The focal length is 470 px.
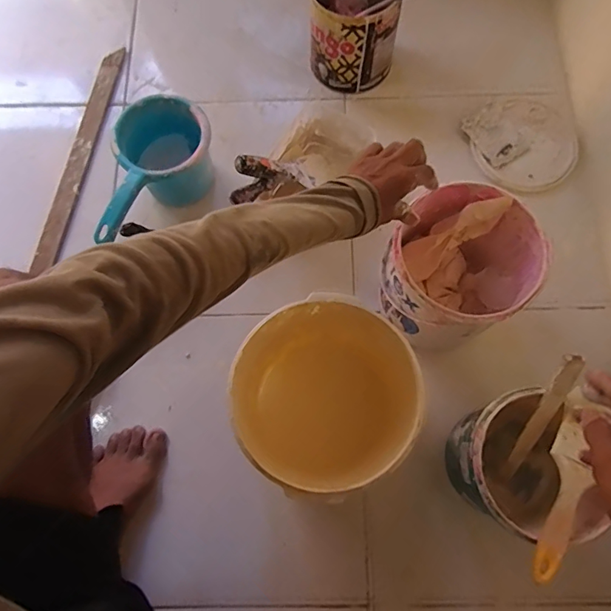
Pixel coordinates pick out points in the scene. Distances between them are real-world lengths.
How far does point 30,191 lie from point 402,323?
28.01 inches

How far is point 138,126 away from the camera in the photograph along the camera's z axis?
0.720 metres

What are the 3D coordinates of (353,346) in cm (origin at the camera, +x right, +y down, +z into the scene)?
(6.8, 5.9, 66.8)

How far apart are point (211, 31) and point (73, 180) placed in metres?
0.393

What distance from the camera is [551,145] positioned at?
2.665 feet

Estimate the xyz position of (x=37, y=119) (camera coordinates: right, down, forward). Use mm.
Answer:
(-475, -330, 829)

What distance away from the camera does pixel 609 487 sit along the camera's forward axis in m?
0.312

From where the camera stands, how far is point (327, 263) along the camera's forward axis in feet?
2.531

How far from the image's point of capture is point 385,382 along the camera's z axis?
643 millimetres

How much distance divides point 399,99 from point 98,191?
0.573 metres

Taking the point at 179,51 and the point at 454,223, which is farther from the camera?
the point at 179,51

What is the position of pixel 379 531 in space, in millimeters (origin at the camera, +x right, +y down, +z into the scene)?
(116, 356, 735)

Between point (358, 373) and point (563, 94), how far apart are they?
0.655 metres

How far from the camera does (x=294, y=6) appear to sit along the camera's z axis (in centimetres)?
91.5

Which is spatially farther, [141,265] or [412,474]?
[412,474]

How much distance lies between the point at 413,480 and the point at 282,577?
10.03 inches

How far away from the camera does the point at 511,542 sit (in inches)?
25.42

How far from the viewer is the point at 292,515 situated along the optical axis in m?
0.654

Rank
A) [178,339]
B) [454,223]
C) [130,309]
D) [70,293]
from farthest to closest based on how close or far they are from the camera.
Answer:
[178,339] > [454,223] > [130,309] > [70,293]

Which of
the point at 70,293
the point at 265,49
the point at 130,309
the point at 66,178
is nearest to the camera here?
the point at 70,293

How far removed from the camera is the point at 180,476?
0.671 meters

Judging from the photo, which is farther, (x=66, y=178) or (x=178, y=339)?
(x=66, y=178)

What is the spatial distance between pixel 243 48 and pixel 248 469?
0.766 meters
